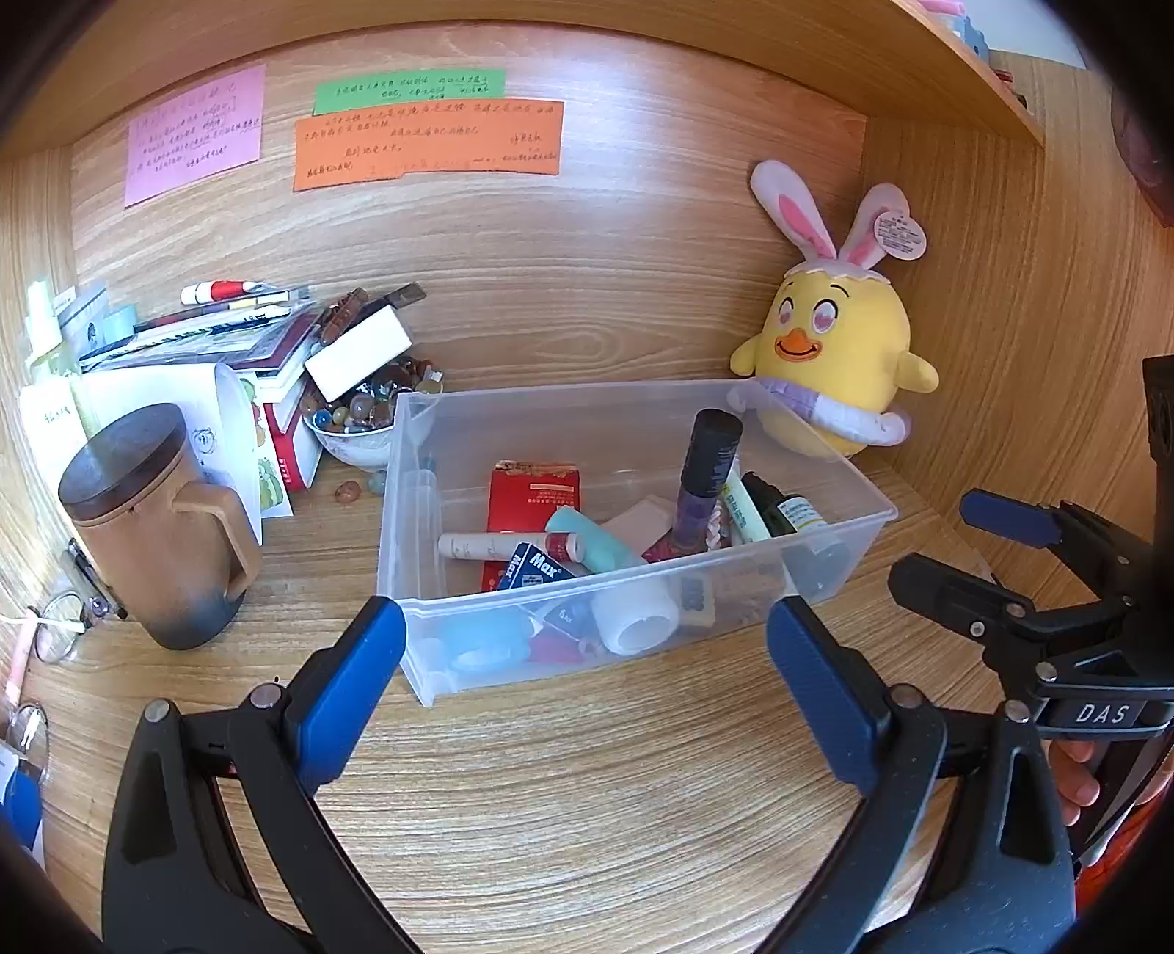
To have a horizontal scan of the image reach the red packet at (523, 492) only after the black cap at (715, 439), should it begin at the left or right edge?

Right.

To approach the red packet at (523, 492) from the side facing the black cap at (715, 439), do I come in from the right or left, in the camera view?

Right.

